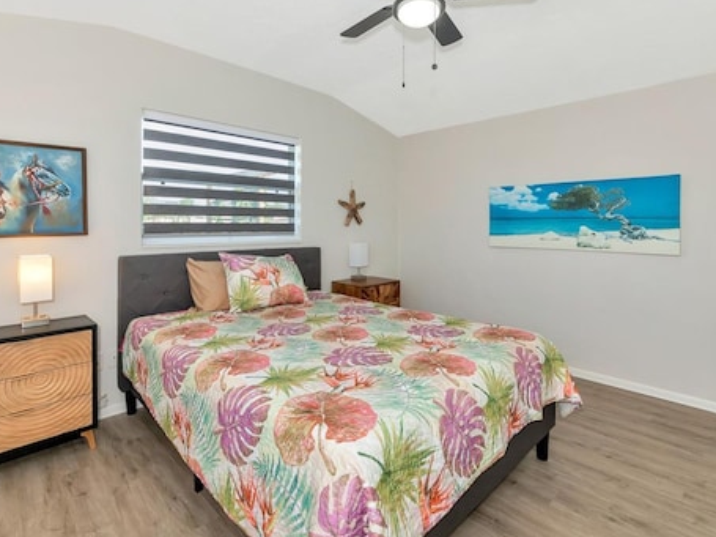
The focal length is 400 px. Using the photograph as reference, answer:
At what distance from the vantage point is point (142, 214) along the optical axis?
299cm

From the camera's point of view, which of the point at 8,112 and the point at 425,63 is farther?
the point at 425,63

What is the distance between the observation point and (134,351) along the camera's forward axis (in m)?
2.58

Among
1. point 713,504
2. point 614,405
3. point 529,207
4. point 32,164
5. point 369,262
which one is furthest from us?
point 369,262

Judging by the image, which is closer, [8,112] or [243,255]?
[8,112]

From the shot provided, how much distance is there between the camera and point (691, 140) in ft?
9.66

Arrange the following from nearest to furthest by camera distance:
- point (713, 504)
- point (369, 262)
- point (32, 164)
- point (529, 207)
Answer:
point (713, 504), point (32, 164), point (529, 207), point (369, 262)

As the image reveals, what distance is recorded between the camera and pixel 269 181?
148 inches

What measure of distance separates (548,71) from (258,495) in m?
3.51

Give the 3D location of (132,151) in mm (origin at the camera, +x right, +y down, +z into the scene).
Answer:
(-1656, -867, 2883)

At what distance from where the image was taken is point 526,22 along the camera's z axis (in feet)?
8.84

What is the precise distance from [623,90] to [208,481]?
388cm

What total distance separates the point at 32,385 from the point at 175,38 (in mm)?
2470

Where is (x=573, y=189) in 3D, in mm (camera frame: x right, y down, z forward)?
(1887, -705, 3503)

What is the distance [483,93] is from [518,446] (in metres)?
2.99

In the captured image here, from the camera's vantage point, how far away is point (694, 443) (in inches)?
102

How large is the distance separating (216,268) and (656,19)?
346 cm

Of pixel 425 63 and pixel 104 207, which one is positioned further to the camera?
pixel 425 63

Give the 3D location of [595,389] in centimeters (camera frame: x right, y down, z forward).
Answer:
(196, 98, 341)

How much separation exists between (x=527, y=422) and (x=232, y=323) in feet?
5.80

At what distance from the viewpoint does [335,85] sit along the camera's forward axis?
3837 mm

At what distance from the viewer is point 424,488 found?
55.1 inches

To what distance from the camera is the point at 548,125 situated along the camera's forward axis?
3.61 m
